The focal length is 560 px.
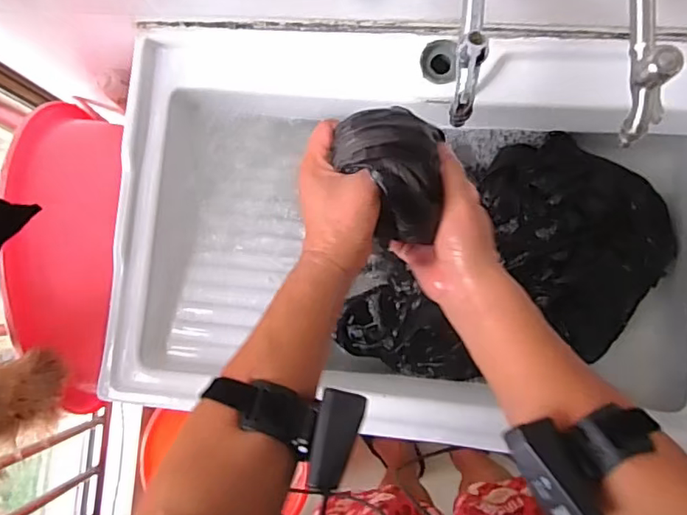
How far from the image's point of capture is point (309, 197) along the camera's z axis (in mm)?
473

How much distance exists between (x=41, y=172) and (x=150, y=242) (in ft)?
0.725

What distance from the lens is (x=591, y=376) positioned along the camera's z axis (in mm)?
429

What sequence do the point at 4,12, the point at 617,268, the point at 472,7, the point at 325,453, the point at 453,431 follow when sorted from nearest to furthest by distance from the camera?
the point at 325,453 < the point at 472,7 < the point at 453,431 < the point at 617,268 < the point at 4,12

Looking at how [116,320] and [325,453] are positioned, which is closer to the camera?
[325,453]

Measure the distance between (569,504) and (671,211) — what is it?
60.8cm

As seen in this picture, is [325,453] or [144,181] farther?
[144,181]

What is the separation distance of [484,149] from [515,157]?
0.181 feet

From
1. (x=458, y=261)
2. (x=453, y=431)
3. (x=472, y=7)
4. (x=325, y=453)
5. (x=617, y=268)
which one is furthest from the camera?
(x=617, y=268)

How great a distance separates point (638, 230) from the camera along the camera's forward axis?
0.766 m

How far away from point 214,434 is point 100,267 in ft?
1.874

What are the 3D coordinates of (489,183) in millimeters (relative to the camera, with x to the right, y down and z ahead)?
(200, -104, 778)

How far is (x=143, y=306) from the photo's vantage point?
29.27 inches

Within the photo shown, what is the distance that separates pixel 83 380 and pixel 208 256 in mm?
311

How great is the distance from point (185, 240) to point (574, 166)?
0.557 metres

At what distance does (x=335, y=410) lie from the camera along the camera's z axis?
413 mm

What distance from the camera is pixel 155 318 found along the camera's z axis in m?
0.755

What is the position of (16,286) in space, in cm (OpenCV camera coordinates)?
(-46.4, 4.2, 76.4)

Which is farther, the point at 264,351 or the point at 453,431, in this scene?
the point at 453,431

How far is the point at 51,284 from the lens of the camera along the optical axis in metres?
0.806

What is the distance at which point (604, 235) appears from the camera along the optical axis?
0.767m

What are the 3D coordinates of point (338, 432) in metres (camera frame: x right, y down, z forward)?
(-0.005, 0.128, 0.411)

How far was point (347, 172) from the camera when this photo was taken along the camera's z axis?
0.457m
